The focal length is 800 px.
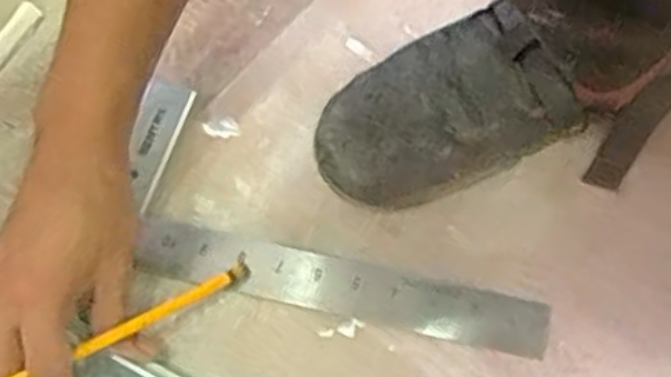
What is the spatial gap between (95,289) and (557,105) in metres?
0.296

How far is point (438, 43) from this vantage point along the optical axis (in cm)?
54.2

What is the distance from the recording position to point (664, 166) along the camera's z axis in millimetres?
525

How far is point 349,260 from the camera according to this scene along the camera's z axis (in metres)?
0.513

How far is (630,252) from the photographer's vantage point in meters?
0.500

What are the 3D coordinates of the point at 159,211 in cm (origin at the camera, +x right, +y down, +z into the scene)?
(-11.5, 1.6, 54.4)

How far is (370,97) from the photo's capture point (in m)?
0.540

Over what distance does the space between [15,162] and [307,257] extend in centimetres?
22.9

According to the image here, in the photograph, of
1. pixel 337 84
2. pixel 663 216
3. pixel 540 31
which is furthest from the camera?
pixel 337 84

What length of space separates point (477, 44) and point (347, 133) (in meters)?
0.103

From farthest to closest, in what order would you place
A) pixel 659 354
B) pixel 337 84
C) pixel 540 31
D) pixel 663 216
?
pixel 337 84 > pixel 663 216 > pixel 659 354 > pixel 540 31

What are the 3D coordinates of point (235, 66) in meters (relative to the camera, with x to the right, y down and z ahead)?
(-0.072, -0.089, 0.611)

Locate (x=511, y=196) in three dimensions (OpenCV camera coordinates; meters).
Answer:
(0.119, 0.005, 0.529)

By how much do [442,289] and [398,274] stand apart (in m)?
0.030

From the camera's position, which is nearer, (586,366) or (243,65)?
(586,366)

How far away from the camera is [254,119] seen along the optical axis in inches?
22.88

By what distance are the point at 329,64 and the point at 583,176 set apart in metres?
0.204

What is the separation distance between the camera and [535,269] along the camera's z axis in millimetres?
502

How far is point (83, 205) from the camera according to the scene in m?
0.441

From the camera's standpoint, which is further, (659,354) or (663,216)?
(663,216)

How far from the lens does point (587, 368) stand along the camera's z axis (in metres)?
0.464

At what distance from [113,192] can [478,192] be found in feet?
0.752
